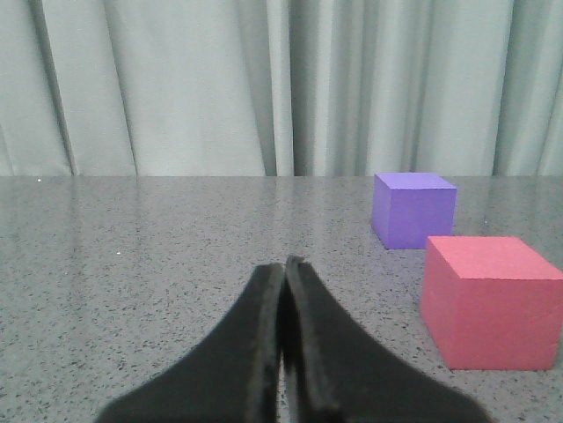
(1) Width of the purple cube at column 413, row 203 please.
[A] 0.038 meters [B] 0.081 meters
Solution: [B] 0.081 meters
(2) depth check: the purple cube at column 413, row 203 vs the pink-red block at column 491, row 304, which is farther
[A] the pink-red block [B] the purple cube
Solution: [B] the purple cube
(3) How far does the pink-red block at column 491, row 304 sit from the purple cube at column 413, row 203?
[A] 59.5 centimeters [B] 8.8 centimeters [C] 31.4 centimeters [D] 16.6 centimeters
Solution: [D] 16.6 centimeters
